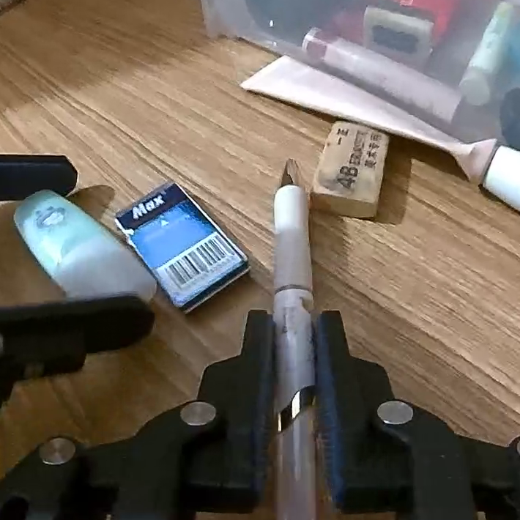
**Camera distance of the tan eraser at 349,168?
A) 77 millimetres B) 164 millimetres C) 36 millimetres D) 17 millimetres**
B) 164 millimetres

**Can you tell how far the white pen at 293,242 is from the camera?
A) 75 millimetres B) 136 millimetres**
B) 136 millimetres

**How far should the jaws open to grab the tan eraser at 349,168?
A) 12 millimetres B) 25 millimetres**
B) 25 millimetres

